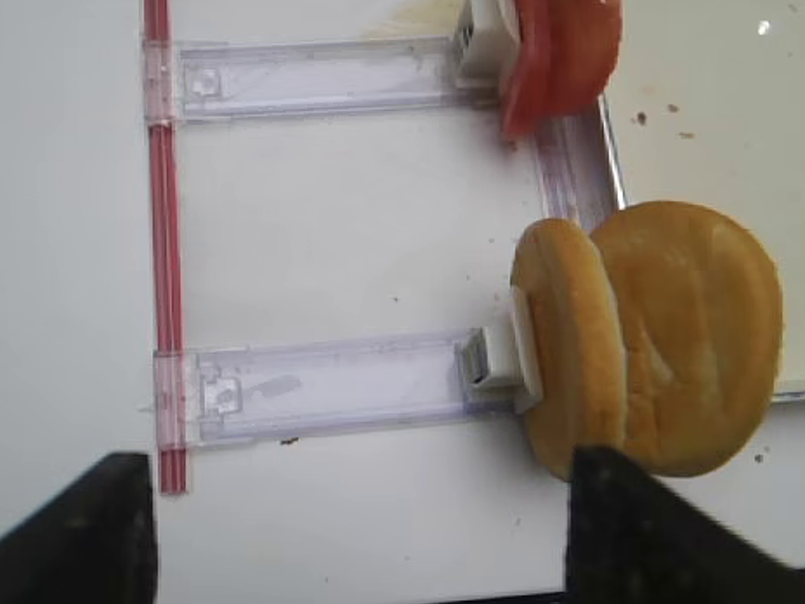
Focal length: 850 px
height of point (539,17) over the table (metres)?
0.056m
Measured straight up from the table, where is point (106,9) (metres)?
0.000m
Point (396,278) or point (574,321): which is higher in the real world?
point (574,321)
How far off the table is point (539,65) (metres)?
0.053m
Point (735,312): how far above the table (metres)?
0.089m
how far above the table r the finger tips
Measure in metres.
0.209m
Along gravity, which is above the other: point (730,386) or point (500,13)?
point (730,386)
